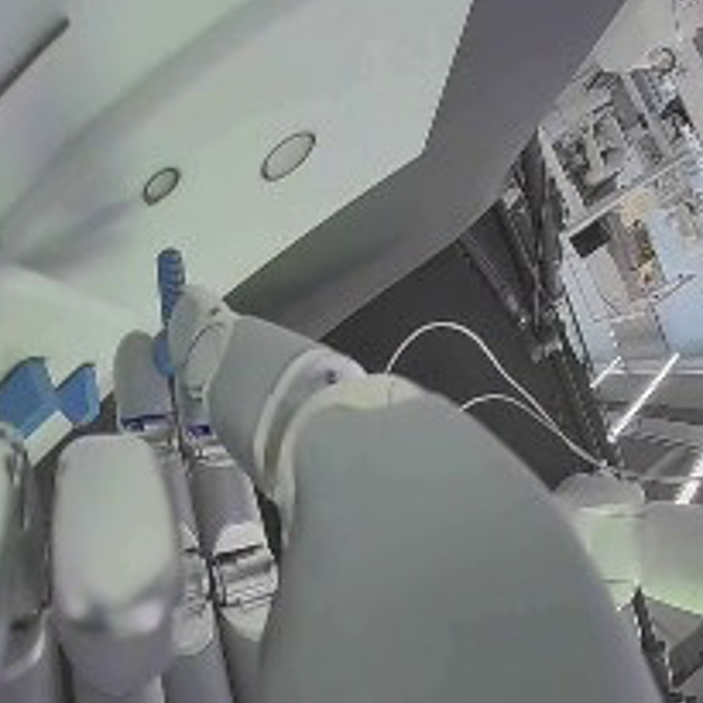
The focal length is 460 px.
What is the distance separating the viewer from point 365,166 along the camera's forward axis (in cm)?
23.8

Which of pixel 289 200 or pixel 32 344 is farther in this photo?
pixel 289 200

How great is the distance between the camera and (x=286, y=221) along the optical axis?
230mm

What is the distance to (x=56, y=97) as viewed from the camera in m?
0.082

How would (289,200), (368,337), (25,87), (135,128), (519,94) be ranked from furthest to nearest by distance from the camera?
(368,337)
(519,94)
(289,200)
(135,128)
(25,87)

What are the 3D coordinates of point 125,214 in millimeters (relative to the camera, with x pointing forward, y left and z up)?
(131, 68, 36)

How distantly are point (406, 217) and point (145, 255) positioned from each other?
0.902 ft

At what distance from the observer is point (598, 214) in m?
2.809

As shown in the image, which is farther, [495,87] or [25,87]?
[495,87]

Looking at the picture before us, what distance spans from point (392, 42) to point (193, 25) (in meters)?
0.082

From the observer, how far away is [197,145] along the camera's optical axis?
130 millimetres

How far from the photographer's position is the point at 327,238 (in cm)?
31.0

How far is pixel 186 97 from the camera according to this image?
4.36 inches

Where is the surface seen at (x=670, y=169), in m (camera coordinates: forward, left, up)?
(2.830, -2.225, 1.125)

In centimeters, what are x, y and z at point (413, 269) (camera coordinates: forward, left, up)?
(66.5, -8.8, 9.5)

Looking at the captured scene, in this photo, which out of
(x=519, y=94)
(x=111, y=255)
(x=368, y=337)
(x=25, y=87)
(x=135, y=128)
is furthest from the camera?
(x=368, y=337)

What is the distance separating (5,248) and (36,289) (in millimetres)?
25

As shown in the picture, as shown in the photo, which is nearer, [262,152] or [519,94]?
[262,152]

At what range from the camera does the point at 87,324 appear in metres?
0.164

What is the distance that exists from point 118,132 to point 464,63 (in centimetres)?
16.3

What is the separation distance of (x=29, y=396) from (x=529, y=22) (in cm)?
25.4

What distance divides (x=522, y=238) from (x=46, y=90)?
748 mm

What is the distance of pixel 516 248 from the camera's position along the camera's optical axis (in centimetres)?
73.6
